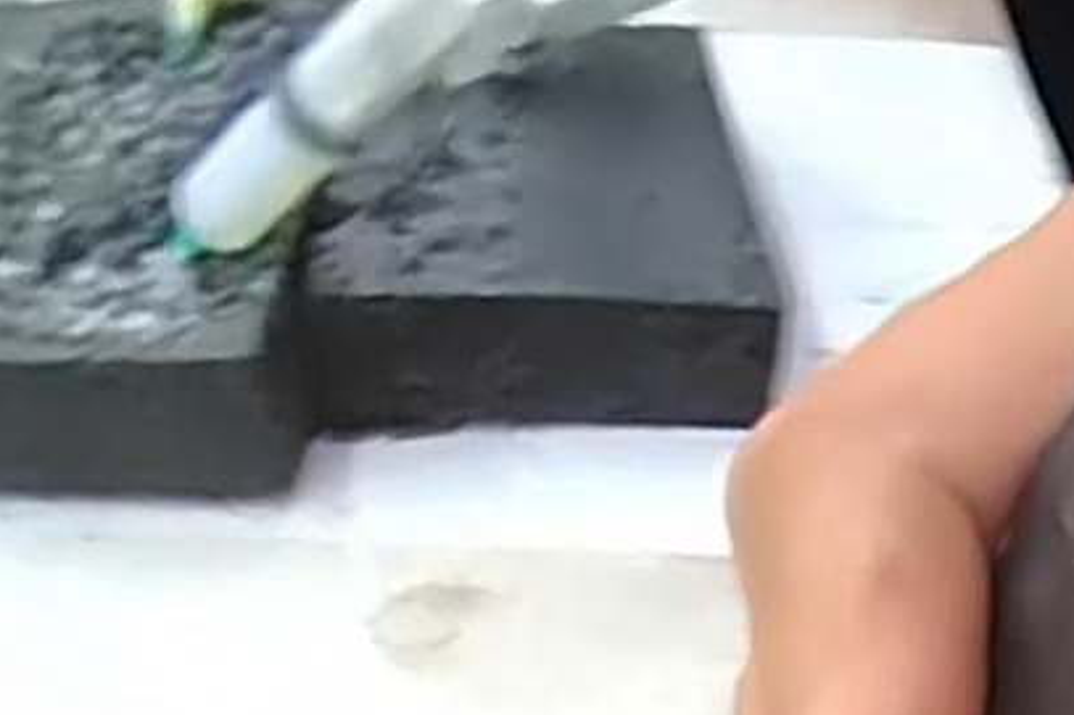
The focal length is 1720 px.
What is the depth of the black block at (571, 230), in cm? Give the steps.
Endpoints: (303, 271), (777, 271)
True span ≈ 9.6 cm
Apparent span = 777 − 303 = 474 px
Distance from the camera = focal length × true span / apparent span = 1720 × 9.6 / 474 = 34.8 cm
